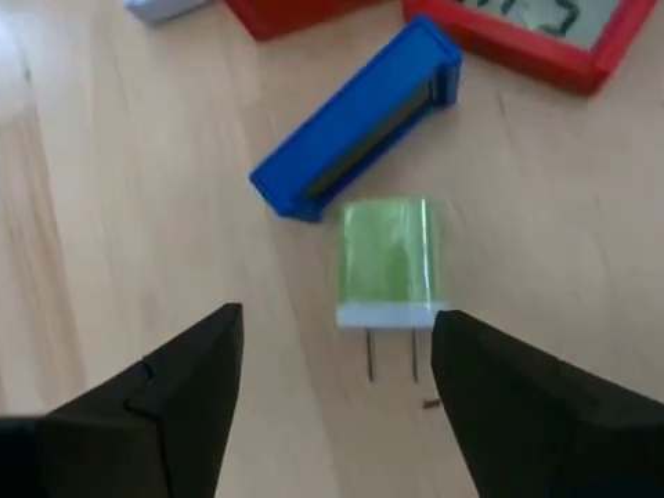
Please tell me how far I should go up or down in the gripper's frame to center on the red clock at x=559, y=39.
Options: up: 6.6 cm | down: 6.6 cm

up: 6.6 cm

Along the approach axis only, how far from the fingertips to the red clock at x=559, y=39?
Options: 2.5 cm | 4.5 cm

4.5 cm

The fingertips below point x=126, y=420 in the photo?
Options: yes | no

no

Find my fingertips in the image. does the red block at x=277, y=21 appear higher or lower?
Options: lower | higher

higher

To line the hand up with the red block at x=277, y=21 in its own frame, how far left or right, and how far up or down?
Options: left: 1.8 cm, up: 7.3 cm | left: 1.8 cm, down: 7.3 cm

left: 1.8 cm, up: 7.3 cm

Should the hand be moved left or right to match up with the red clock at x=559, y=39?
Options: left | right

right

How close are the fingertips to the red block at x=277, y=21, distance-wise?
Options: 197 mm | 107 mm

107 mm

